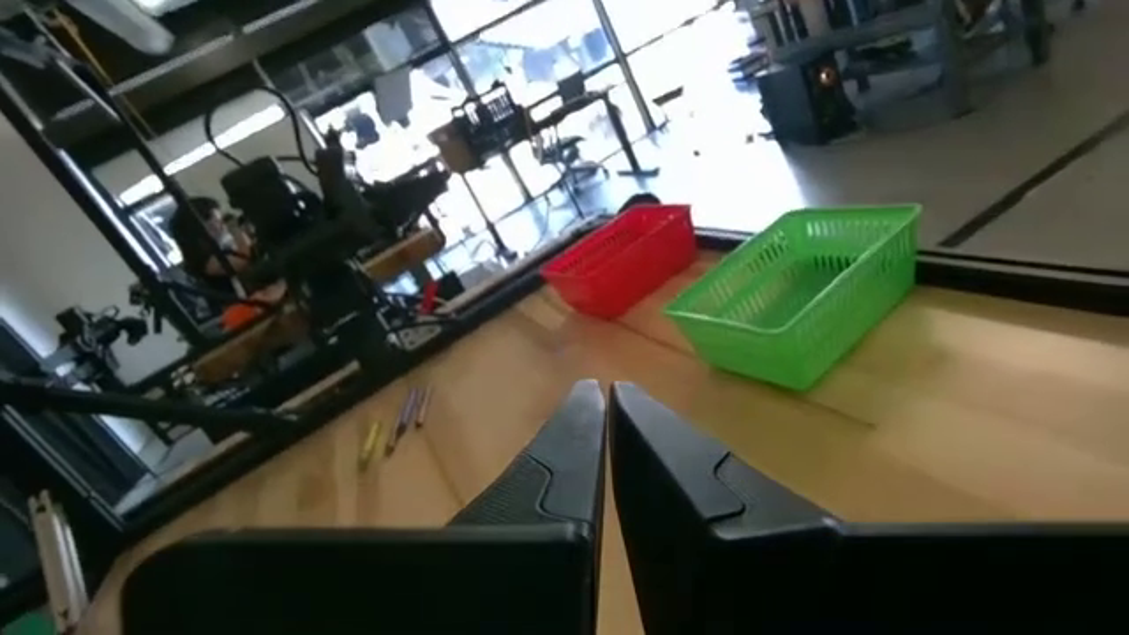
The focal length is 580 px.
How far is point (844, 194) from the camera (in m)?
2.653
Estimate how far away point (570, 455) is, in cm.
7.5
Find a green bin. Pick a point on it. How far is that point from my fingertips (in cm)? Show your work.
Where the fingertips would meet: pixel (617, 413), depth ≈ 10.9 cm
Green bin: pixel (821, 253), depth ≈ 45.0 cm
Ahead = object depth − fingertip depth = 45.0 − 10.9 = 34.1 cm
Right of the fingertips ≈ 19.3 cm
Down from the fingertips ≈ -6.7 cm
Straight-line distance = √(ahead² + right² + down²) = √(34.1² + 19.3² + (-6.7)²) = 39.8 cm
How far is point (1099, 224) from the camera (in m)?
1.648
